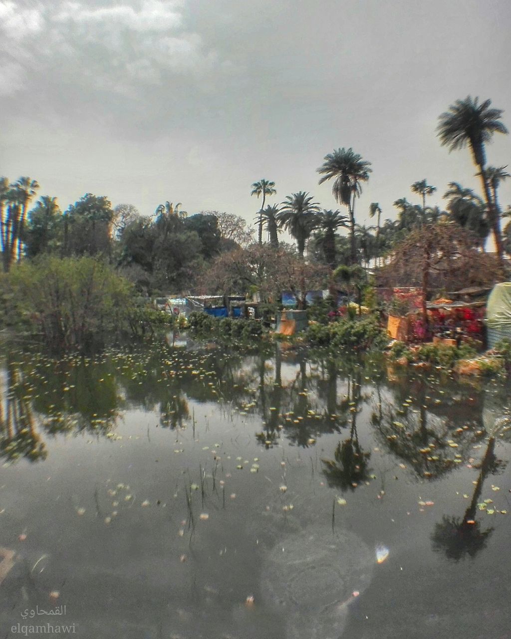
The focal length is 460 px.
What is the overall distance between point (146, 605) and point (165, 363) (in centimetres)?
1218

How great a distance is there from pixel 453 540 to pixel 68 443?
626cm

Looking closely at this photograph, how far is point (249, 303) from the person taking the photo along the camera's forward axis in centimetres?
2747

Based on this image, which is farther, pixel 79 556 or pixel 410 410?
pixel 410 410

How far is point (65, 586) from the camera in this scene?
13.4 ft

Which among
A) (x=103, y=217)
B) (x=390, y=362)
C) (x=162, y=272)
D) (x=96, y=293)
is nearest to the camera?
(x=390, y=362)

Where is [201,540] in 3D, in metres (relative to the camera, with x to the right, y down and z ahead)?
(-0.56, 2.32, 4.79)

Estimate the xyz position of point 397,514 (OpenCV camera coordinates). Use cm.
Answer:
(161, 221, 518)

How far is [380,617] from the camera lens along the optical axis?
361 cm

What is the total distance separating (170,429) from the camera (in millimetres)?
8617

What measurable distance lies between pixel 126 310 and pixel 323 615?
22.6m

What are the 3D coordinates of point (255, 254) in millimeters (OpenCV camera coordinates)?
(-15, -3943, 27672)

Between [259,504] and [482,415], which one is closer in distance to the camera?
[259,504]

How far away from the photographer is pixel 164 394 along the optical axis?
11.3 metres

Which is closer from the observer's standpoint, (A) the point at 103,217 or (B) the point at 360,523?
(B) the point at 360,523

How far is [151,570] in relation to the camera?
14.1ft

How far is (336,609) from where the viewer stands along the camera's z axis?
3727 mm

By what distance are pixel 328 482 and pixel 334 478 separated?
0.19 meters

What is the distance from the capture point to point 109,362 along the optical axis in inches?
637

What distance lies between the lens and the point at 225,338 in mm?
23203

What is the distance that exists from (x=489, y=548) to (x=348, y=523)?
139 cm

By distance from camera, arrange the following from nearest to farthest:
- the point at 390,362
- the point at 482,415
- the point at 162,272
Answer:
the point at 482,415
the point at 390,362
the point at 162,272

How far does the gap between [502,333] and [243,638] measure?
13.4m
